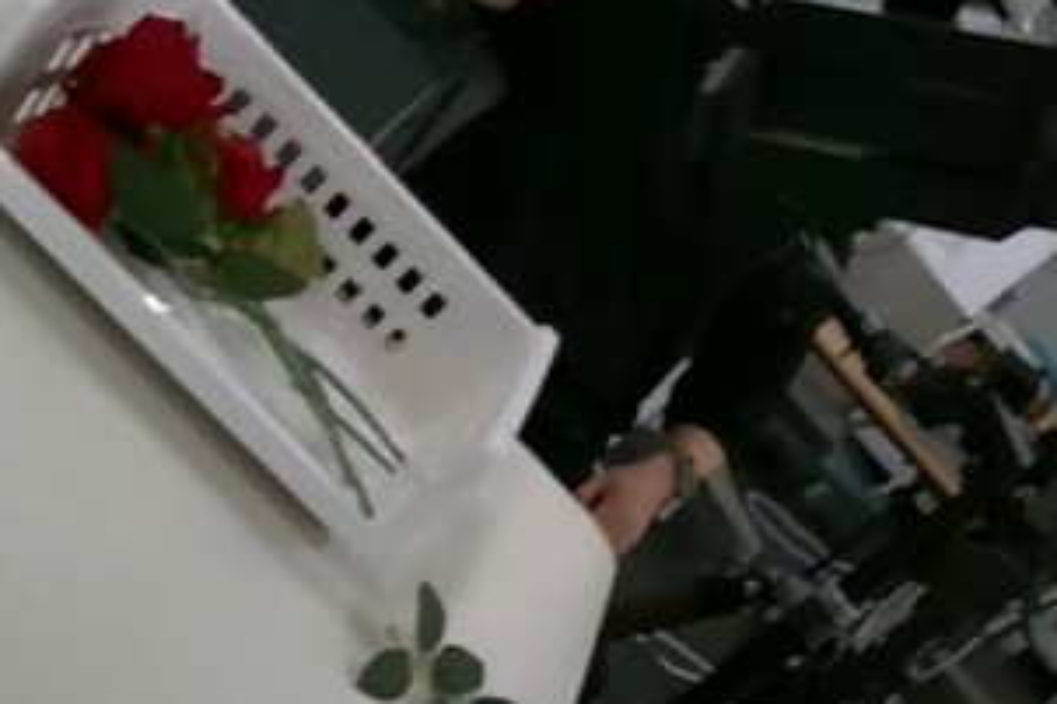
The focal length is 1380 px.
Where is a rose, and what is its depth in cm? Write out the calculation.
Location: (159, 71)
Opposite edges: (103, 114), (199, 55)
Apparent size = sqrt((199 - 103)**2 + (114 - 55)**2) = 113 px
Real size ~ 6.4 cm
Depth = focal length * real size / apparent size = 1380 * 6.4 / 113 = 78.2 cm
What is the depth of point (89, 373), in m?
0.758
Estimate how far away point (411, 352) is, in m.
1.019
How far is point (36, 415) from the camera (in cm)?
69.8
